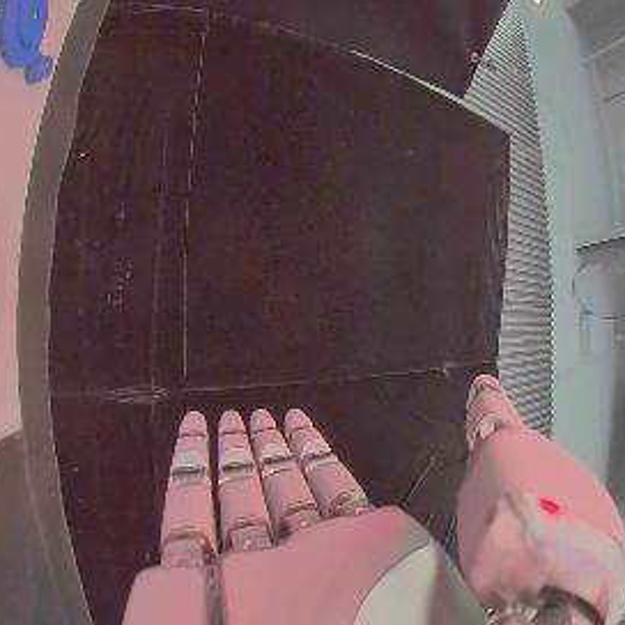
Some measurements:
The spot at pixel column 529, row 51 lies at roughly 1.3 metres from the camera.
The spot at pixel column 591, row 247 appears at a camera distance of 1.3 metres.
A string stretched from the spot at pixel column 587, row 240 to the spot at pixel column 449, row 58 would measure 1.3 metres.
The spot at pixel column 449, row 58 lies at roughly 0.9 metres from the camera.
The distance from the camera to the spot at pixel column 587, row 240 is 1.3 metres.
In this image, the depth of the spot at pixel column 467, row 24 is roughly 0.8 metres.
